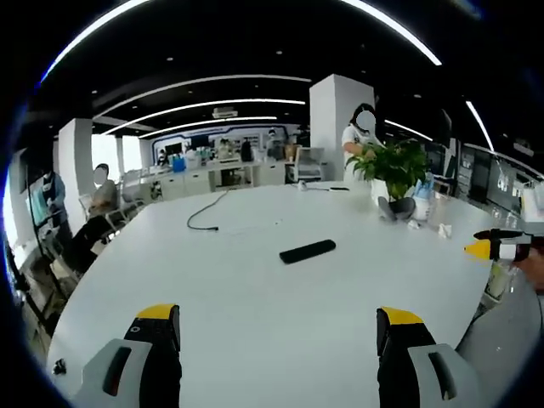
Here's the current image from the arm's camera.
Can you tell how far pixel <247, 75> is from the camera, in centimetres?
Approximately 253.3 centimetres.
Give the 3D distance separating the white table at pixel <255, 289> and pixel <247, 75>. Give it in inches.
The distance is about 142.9 inches.
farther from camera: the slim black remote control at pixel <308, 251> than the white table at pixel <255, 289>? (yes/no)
yes
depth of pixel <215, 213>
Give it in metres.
0.710 metres.
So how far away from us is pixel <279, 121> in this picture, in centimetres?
Its depth is about 459.4 centimetres.
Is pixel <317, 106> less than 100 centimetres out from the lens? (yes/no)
no
